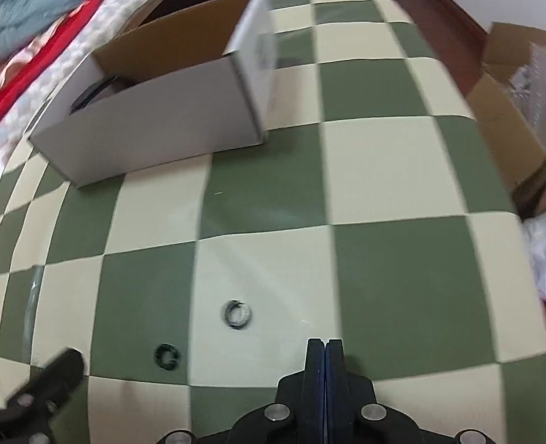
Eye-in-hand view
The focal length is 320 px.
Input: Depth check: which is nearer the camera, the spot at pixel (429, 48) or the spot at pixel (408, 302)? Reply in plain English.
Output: Between the spot at pixel (429, 48) and the spot at pixel (408, 302), the lens is nearest to the spot at pixel (408, 302).
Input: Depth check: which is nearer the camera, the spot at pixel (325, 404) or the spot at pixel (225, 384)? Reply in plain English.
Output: Between the spot at pixel (325, 404) and the spot at pixel (225, 384), the lens is nearest to the spot at pixel (325, 404).
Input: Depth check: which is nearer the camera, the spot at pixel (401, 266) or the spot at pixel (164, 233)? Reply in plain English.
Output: Between the spot at pixel (401, 266) and the spot at pixel (164, 233), the lens is nearest to the spot at pixel (401, 266).
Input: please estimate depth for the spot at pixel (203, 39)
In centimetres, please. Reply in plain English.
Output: Along the camera's viewing axis, the spot at pixel (203, 39) is 25.0 cm out.
